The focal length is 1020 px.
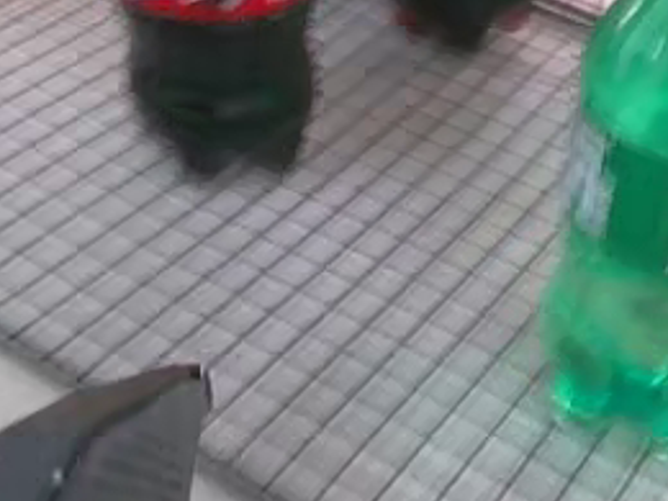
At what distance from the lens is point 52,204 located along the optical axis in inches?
13.89

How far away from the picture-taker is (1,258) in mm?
334

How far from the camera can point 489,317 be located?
0.318 meters

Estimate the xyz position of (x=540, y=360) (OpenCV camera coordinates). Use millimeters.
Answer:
(63, 34, 305)

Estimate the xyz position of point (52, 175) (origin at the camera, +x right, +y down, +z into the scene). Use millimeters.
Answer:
(-94, -25, 364)

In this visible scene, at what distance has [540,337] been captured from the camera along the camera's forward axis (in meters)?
0.312

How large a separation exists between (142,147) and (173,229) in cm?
4.5

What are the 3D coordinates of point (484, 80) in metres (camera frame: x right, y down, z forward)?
(0.061, -0.068, 0.410)

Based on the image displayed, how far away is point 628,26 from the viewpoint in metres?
0.213

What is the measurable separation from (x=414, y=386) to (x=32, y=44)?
0.726 ft

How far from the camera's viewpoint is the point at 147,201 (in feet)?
1.164

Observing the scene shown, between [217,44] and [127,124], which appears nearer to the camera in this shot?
[217,44]

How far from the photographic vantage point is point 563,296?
0.263 metres

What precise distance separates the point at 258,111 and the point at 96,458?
0.261 metres

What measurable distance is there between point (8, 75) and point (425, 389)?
211mm

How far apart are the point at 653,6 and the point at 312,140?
0.613 ft

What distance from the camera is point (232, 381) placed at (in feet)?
0.981

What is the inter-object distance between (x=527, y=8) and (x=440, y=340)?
0.165m

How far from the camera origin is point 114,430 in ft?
0.261
